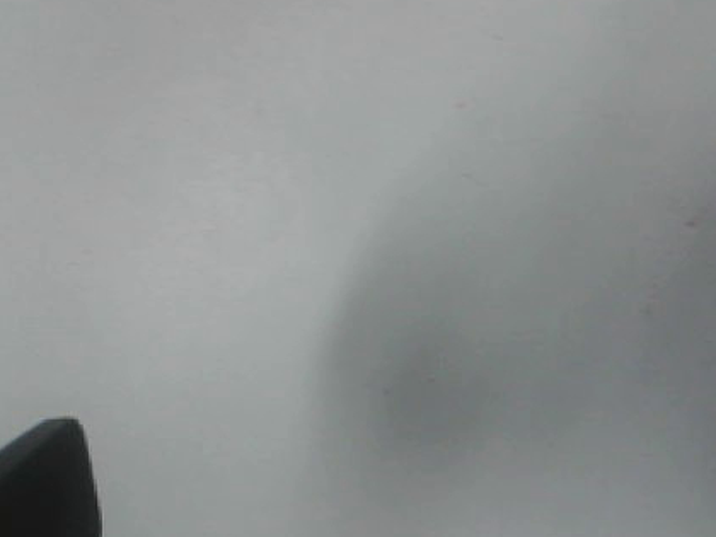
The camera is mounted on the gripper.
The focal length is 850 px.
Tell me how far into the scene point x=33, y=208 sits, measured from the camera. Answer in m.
0.210
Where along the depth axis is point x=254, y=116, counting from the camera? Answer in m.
0.200
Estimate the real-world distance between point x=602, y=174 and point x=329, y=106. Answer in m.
0.064
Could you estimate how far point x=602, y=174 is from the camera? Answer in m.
0.191
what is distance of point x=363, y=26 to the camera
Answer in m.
0.194
